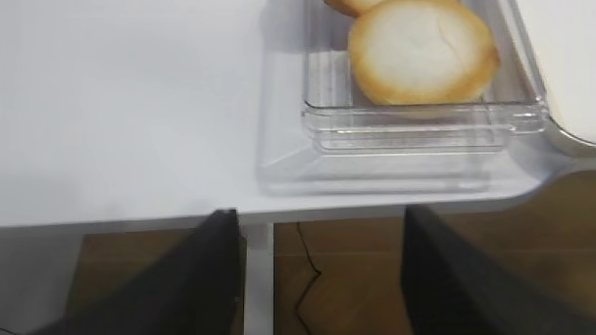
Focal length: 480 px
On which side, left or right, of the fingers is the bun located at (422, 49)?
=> right
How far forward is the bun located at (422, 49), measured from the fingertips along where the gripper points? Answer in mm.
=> 206 mm
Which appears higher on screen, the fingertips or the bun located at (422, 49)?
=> the bun located at (422, 49)
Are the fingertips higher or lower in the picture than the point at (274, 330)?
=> higher
